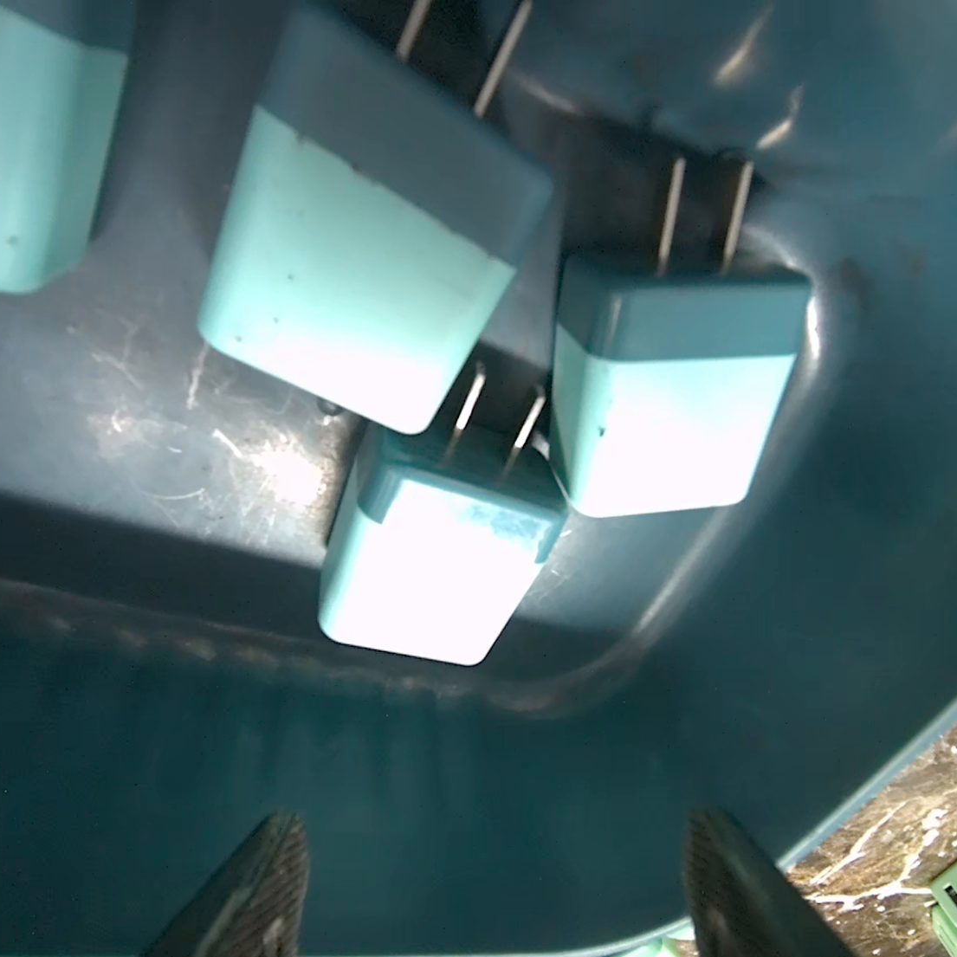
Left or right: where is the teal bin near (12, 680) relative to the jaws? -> left
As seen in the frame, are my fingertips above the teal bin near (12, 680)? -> no
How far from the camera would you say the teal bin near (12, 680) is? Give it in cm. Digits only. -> 12.1
